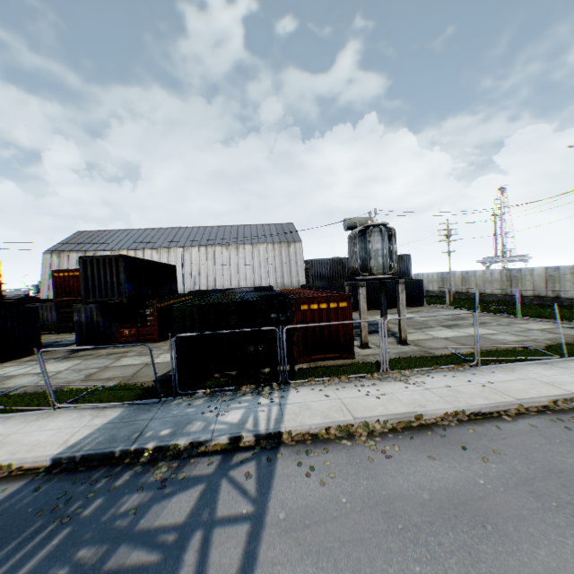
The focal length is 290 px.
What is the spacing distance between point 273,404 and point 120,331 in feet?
49.7

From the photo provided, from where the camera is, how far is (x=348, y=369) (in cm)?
1150

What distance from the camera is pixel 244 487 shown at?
565 cm

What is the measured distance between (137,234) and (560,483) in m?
68.7

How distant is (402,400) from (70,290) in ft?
97.9

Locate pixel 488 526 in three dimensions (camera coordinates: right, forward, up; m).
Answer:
(3.15, 4.49, -3.74)

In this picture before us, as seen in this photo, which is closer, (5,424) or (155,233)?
(5,424)

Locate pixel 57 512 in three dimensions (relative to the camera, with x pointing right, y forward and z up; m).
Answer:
(-4.22, 5.29, -4.16)

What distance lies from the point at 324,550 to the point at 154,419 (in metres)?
6.02

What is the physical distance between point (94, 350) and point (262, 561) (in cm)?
1890

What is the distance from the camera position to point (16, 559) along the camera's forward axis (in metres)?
4.40

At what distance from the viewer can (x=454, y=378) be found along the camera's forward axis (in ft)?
33.3

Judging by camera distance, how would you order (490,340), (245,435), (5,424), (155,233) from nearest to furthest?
(245,435)
(5,424)
(490,340)
(155,233)

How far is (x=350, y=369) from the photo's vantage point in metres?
11.7

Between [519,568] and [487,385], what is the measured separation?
21.5 feet

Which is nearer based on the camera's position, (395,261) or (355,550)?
(355,550)

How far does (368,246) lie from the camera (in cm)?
1534

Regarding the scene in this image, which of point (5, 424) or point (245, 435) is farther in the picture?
point (5, 424)

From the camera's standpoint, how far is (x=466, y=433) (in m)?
7.04

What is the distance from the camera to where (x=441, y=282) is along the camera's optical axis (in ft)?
137

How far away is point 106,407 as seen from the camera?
370 inches

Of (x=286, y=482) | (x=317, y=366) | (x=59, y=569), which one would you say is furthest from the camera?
(x=317, y=366)

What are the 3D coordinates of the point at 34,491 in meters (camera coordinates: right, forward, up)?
(-5.17, 5.88, -4.20)
